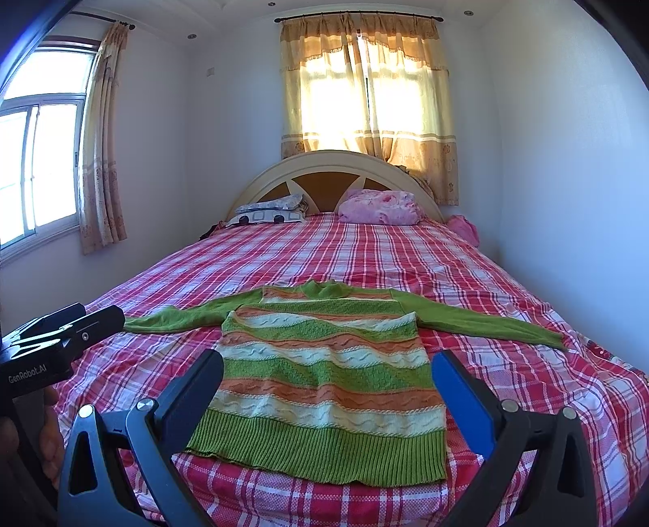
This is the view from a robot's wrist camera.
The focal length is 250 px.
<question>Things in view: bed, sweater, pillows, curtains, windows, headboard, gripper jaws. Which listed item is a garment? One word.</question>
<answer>Sweater</answer>
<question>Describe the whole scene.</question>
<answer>A bedroom with pale walls has a large bed with a rounded headboard, two pillows and a plaid cover. A green, white and brown striped sweater lies flat on the bed, and black gripper jaws reach in from the bottom, with a hand at the left edge. Light comes in through a window on the left and a curtained window behind the bed.</answer>
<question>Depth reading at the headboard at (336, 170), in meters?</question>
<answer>1.920 m</answer>
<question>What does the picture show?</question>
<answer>A striped long-sleeved sweater is spread out on a bed with a red and white plaid cover, with black gripper jaws in the foreground.</answer>
